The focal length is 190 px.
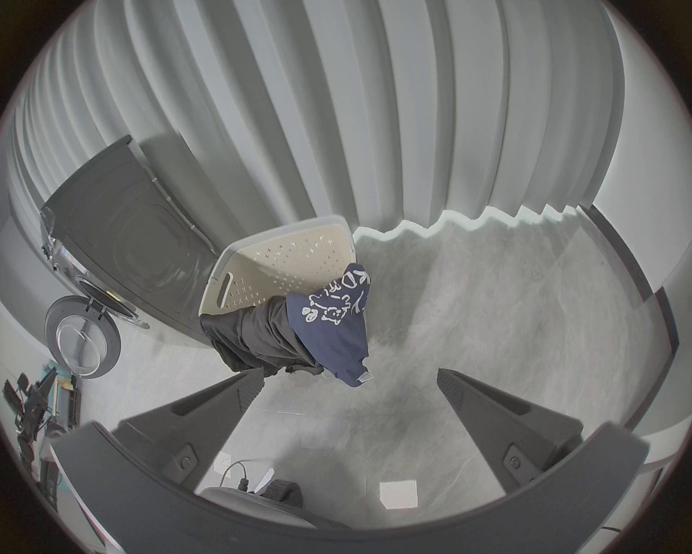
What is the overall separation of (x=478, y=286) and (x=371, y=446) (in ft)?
2.10

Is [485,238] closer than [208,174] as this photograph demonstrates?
No

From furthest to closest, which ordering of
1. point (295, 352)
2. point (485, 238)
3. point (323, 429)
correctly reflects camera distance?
point (485, 238) → point (323, 429) → point (295, 352)

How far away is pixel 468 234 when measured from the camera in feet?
2.50

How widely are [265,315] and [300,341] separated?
0.08 m

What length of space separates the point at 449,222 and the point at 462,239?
0.399ft

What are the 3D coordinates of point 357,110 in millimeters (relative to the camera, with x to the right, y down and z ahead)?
(36, -529, 478)

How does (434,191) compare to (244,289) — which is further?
(434,191)

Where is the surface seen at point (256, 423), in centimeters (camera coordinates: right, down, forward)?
(-30.9, 50.3, 50.1)

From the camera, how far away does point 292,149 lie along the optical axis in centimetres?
60.2

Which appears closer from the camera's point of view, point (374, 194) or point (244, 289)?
point (244, 289)

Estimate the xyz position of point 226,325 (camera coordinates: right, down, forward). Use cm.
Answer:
(-24.9, 10.0, 34.1)

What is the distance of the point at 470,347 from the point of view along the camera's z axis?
0.50 meters

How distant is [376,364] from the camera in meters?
0.55

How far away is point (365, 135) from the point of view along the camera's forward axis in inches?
21.22

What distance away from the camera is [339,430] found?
455 millimetres

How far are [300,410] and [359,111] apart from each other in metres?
0.97

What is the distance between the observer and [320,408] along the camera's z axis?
0.50 meters

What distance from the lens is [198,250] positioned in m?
0.66

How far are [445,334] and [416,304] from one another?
14.3 centimetres

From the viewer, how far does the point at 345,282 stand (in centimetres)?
30.9

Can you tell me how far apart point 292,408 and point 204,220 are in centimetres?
87.7

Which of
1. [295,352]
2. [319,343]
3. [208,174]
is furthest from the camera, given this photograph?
[208,174]
